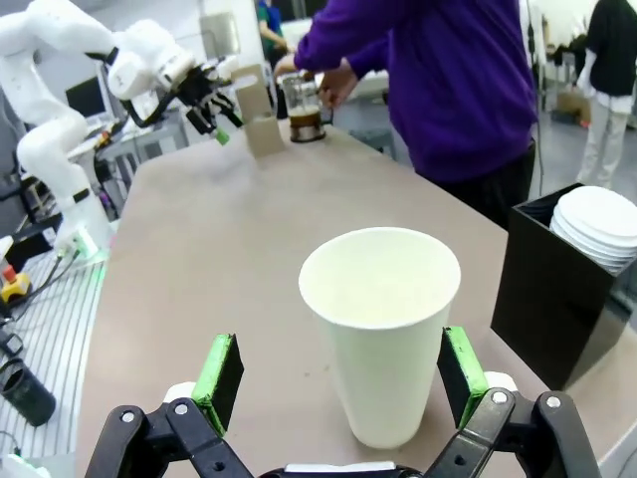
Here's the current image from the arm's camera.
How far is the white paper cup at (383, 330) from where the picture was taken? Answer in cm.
about 16.3 centimetres

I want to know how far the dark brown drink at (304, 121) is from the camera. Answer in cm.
about 91.2 centimetres

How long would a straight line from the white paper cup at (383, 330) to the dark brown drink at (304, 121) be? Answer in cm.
about 83.7 centimetres

